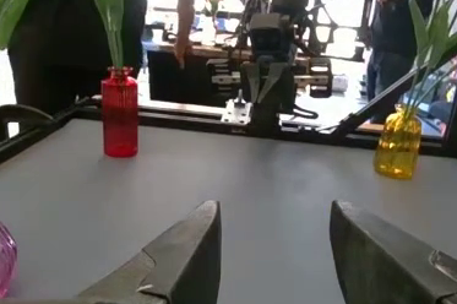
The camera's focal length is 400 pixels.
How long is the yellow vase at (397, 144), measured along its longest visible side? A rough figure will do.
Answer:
12 cm
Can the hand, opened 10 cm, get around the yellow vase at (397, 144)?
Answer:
yes
